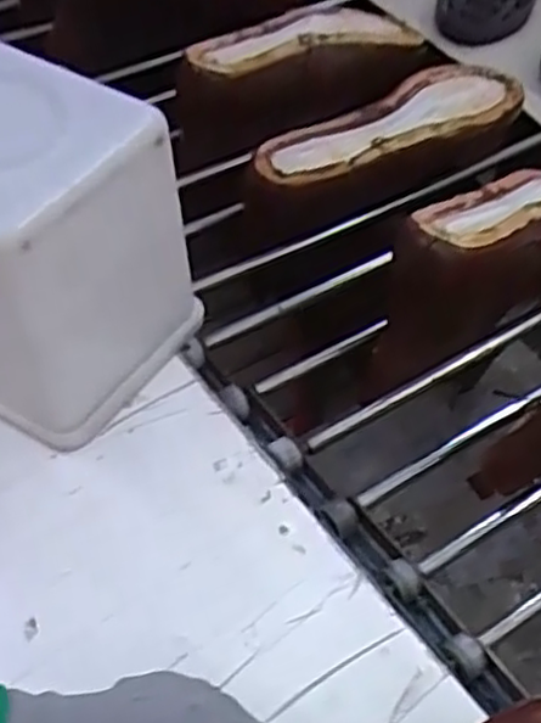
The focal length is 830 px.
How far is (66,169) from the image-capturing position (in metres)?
0.429

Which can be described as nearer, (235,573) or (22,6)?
(235,573)

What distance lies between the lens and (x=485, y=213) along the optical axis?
0.597 m

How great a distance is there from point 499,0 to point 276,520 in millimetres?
746

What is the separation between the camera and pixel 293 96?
0.825 metres

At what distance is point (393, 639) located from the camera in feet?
1.408

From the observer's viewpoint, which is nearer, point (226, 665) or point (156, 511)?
point (226, 665)

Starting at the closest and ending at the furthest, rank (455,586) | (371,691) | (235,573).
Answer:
(371,691)
(235,573)
(455,586)

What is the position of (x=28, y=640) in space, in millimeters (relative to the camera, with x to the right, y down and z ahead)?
(-127, 148, 432)

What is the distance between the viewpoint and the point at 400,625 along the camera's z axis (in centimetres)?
43.6

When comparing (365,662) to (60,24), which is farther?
(60,24)

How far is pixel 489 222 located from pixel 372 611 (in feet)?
0.954

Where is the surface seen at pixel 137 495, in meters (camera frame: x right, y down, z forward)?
(-0.078, 0.081, 0.490)

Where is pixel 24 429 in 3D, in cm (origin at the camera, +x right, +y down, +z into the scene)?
(-15.0, 4.3, 51.9)

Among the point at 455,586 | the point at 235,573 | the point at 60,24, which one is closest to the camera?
the point at 235,573

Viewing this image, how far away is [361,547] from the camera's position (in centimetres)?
52.0

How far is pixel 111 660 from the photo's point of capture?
0.426m

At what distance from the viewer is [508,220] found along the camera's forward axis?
0.590m

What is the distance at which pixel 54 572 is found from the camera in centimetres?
45.5

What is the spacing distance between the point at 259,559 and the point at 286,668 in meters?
0.066

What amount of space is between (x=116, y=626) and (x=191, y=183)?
43.8cm

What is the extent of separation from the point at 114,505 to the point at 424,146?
403mm
